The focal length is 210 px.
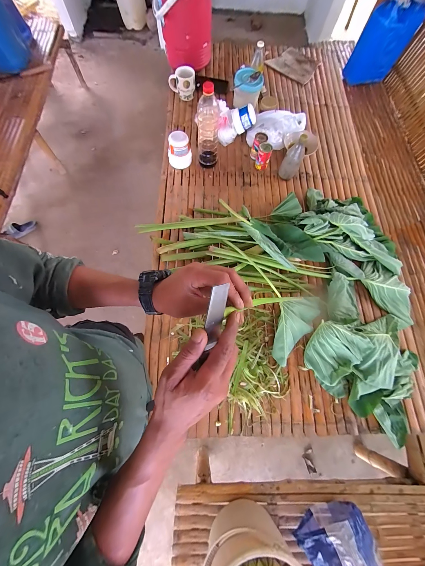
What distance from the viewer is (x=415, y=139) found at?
1.453m

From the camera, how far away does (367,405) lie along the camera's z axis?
0.592 m

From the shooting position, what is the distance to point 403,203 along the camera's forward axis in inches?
52.47

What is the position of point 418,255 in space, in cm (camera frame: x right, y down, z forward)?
(120.1, -16.1, 124.2)

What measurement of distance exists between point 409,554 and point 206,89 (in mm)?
1796

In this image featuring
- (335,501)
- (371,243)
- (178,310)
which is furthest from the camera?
(335,501)

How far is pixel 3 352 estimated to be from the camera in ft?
0.622

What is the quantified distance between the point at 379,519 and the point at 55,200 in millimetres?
2619

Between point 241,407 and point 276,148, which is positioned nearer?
point 241,407

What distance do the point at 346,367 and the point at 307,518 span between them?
0.673m

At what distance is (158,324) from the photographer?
0.676 metres

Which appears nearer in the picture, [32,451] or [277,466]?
[32,451]

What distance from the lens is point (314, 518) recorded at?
80.1 centimetres

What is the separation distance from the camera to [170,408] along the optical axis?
246 mm

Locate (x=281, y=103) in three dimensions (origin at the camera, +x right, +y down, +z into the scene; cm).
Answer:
(33.7, -87.3, 103.9)

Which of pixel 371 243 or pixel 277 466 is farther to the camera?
pixel 277 466

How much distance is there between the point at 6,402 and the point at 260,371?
22.31 inches

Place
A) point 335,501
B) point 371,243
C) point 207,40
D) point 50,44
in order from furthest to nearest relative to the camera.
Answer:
point 50,44, point 207,40, point 335,501, point 371,243

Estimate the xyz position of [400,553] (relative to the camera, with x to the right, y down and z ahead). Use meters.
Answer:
(0.712, 1.026, 0.808)

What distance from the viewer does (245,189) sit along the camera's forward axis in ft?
2.840

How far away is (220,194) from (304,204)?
33.4 centimetres

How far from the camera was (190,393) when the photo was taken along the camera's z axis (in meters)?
0.237

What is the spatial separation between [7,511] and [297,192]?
1.043 meters
